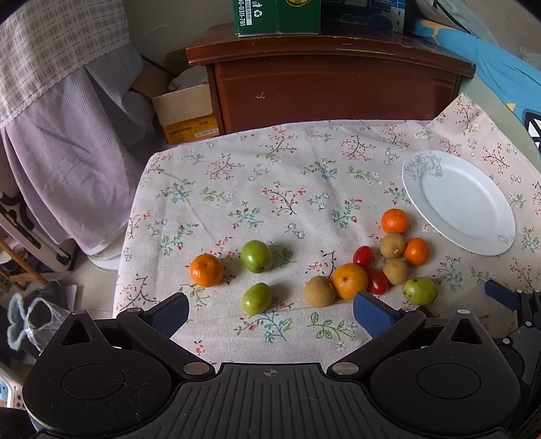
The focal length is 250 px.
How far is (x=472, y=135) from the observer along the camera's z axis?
345 millimetres

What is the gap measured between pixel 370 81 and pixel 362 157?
136mm

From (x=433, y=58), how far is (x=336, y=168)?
0.893 feet

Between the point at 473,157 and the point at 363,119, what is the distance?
0.226 meters

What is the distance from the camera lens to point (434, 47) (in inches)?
12.75

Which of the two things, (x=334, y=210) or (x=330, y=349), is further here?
(x=334, y=210)

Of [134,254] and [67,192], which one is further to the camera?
[67,192]

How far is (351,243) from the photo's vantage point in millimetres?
270

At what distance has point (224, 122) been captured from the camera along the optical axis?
0.404m

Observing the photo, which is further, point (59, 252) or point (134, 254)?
point (59, 252)

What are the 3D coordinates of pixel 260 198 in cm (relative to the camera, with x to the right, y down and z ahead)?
(-1.3, -2.7, 32.3)

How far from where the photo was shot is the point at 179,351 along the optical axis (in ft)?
0.218

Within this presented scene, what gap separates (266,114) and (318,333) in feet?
1.091

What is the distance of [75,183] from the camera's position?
429mm

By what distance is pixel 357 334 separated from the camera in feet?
0.671

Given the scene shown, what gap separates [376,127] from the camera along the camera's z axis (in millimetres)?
414

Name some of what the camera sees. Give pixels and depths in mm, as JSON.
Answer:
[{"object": "round green fruit", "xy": [256, 256], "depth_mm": 239}, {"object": "brown fruit", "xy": [319, 291], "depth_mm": 213}, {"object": "floral cloth", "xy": [304, 175], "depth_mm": 339}]

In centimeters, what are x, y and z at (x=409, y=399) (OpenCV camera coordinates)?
(3.3, 4.2, 4.2)
